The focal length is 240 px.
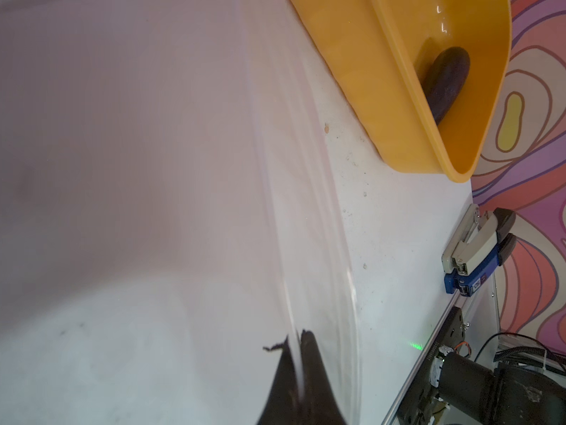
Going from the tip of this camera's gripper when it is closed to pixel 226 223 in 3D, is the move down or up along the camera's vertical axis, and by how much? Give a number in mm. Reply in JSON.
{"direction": "up", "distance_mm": 42}

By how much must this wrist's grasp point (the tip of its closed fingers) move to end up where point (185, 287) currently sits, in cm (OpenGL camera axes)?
(-6.3, 0.8, -4.8)

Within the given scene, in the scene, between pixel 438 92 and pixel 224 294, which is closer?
pixel 224 294

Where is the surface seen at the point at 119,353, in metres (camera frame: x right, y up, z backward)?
(-0.083, -0.067, -0.128)

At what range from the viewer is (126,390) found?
0.130 metres

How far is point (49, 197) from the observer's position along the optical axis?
110 millimetres

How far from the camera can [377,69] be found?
0.165m

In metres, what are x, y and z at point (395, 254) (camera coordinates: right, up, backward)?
(0.134, -0.047, -0.274)

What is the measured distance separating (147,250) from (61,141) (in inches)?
2.31

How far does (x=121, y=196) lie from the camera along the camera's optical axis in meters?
0.124

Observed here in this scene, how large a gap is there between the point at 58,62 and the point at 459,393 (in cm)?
46.4

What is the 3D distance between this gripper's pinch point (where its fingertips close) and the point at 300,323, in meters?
0.111

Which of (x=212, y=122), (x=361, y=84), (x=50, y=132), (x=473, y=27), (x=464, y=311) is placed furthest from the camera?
(x=464, y=311)

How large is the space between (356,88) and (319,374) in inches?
7.52

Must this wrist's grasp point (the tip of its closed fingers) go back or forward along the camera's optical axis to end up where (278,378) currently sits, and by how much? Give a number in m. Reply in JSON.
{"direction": "back", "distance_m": 0.026}

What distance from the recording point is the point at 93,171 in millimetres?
117

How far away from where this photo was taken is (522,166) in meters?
0.393

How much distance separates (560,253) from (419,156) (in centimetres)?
45.5

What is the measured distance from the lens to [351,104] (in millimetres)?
210

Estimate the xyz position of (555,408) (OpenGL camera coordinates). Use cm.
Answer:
(28.4, -19.1, -23.1)

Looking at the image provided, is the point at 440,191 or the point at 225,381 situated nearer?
the point at 225,381

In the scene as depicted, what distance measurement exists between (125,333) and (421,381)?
35.8cm

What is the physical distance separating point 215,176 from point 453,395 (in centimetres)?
39.0

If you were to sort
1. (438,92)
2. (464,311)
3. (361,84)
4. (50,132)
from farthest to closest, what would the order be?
(464,311) → (438,92) → (361,84) → (50,132)

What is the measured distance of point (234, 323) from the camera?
0.162 meters

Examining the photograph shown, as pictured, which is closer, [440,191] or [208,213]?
[208,213]

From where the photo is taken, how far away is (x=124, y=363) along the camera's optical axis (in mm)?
129
